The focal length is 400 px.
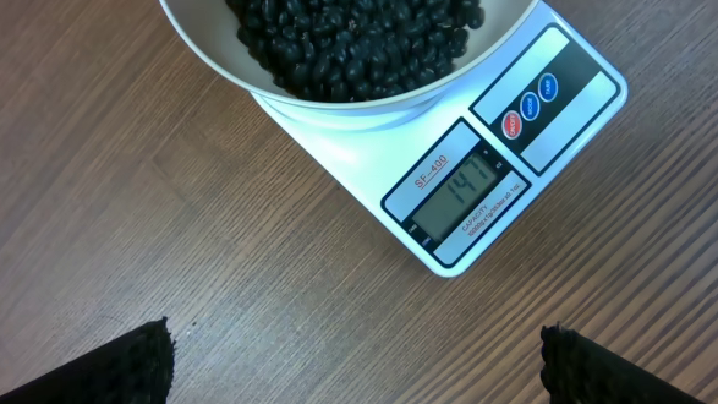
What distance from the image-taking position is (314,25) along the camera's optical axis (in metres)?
0.198

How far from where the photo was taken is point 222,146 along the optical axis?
0.856ft

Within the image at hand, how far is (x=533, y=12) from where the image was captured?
0.218 m

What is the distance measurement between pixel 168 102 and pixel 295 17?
119mm

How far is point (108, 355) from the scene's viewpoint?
0.245 ft

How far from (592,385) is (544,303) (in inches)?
6.63

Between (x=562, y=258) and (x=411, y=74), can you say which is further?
(x=562, y=258)

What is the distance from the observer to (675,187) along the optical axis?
0.227 metres

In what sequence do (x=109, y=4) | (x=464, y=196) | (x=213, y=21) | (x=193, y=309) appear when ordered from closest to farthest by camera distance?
(x=213, y=21)
(x=464, y=196)
(x=193, y=309)
(x=109, y=4)

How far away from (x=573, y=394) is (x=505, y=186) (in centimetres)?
14.9

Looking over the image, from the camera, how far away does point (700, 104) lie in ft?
0.747

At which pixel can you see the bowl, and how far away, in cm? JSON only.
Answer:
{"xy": [354, 48], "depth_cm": 19.5}

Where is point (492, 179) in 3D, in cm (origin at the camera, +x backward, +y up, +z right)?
(-22.1, 1.3, 7.5)

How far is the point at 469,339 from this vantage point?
0.236 metres

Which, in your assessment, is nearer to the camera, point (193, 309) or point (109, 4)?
point (193, 309)

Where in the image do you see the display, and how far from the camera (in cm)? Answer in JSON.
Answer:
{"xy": [465, 195], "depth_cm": 22.2}

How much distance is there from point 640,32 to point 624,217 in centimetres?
11.2

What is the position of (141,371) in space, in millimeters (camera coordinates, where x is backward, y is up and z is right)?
(-83, -35, -46)

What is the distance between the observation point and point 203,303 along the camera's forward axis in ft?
0.840
